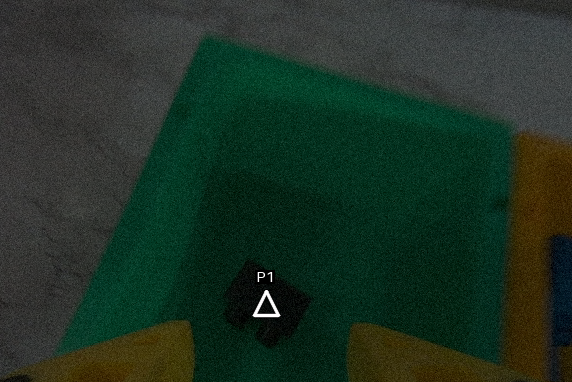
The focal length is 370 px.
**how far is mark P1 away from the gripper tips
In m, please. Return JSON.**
{"result_m": 0.055}

